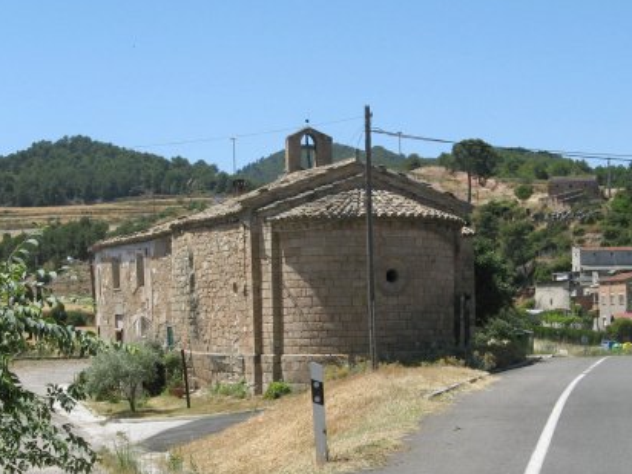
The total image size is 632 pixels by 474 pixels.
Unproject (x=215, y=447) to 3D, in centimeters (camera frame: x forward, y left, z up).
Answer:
(1956, 192, -401)

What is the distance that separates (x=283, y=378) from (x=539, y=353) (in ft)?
81.6

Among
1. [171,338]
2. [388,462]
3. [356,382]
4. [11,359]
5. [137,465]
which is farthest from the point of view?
[171,338]

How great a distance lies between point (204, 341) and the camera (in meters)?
32.3

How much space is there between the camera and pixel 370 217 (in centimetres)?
2490

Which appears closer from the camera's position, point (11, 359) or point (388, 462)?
point (11, 359)

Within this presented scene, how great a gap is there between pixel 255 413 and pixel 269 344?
339 cm

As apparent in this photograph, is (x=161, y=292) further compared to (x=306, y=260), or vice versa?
(x=161, y=292)

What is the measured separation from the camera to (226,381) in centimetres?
3035

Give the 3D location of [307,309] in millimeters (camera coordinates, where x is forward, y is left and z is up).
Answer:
(27676, 228, -1946)

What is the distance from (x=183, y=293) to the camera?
113ft

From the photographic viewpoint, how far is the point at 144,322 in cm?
4070

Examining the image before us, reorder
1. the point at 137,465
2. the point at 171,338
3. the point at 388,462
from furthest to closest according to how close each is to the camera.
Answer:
the point at 171,338, the point at 137,465, the point at 388,462

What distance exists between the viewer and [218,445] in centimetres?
1964

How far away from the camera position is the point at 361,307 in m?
27.4

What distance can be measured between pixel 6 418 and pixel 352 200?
69.6 ft

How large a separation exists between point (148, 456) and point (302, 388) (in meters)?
7.96

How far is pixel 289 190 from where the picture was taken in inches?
1122

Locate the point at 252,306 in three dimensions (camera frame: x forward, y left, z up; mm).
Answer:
(28372, 1759, -1908)

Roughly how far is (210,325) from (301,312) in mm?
5060

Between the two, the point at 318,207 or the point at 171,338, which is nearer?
the point at 318,207

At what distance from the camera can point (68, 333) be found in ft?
23.4

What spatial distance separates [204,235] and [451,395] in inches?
585
